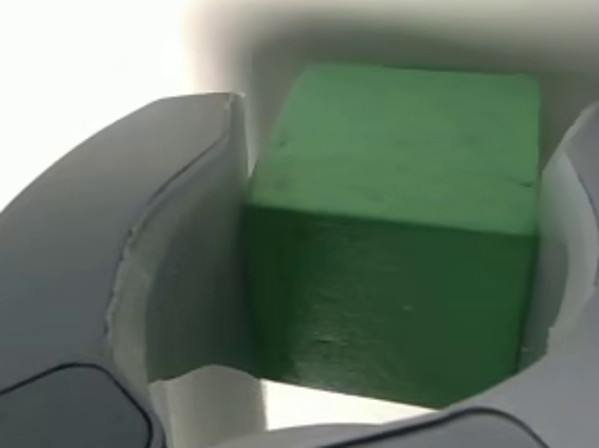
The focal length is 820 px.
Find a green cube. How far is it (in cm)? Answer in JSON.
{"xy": [400, 226], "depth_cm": 10.5}
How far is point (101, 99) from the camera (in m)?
0.168
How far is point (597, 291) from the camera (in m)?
0.071
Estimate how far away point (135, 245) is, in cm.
8.8
